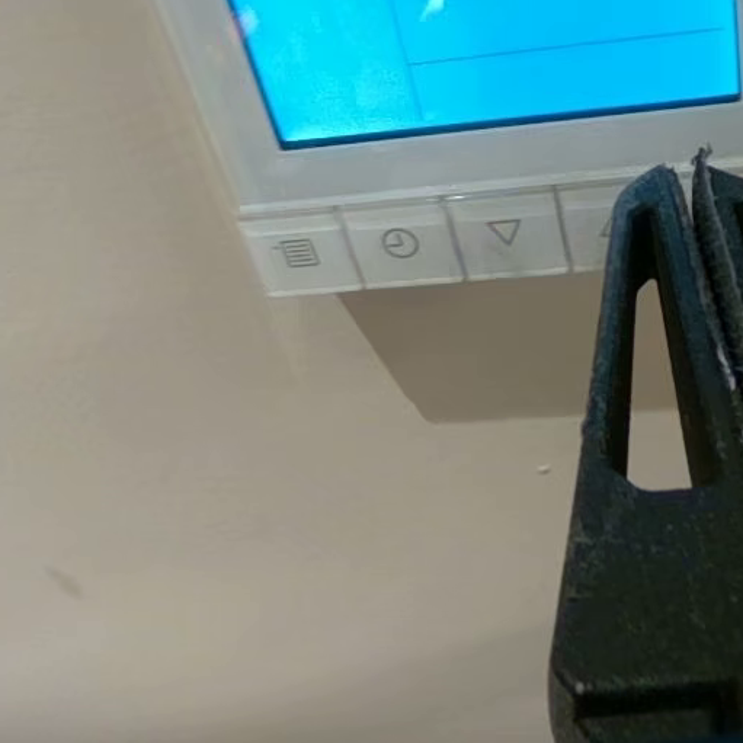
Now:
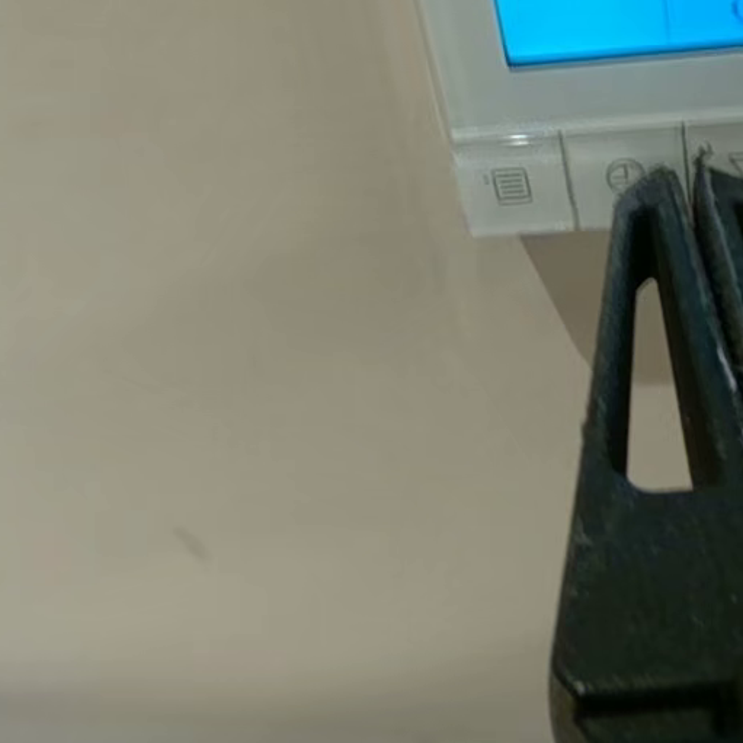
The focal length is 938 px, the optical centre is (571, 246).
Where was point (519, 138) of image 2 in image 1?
[300, 212]
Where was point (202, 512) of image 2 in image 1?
[74, 552]
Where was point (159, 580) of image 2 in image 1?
[41, 618]
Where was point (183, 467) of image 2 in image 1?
[51, 511]
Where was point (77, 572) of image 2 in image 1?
out of view
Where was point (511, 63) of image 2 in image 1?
[283, 145]
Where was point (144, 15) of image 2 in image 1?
out of view
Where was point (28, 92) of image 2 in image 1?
out of view
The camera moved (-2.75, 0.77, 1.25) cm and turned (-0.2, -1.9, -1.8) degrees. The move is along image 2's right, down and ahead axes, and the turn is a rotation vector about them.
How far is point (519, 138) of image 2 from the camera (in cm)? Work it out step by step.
Match in image 1: (300, 212)
Lens distortion: small
Corrected for the turn = (300, 212) rotated by (0.2, 1.9, 1.8) degrees = (335, 201)
Parallax in x = 335 - 519 = -184 px
Pixels from centre = 335 - 571 = -236 px
Depth = (focal length * move right - pixels from centre * move ahead) / parallax = (938 * (-2.75) - (-236) * 1.25) / (-184) = (-2579.5 - (-295)) / (-184) = -2284.5 / (-184) = 12.4 cm
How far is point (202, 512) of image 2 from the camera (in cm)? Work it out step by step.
Match in image 1: (74, 552)
Lens distortion: small
Corrected for the turn = (74, 552) rotated by (0.2, 1.9, 1.8) degrees = (105, 528)
Parallax in x = 105 - 202 = -97 px
Pixels from centre = 105 - 571 = -466 px
Depth = (focal length * move right - pixels from centre * move ahead) / parallax = (938 * (-2.75) - (-466) * 1.25) / (-97) = (-2579.5 - (-582.5)) / (-97) = -1997 / (-97) = 20.6 cm
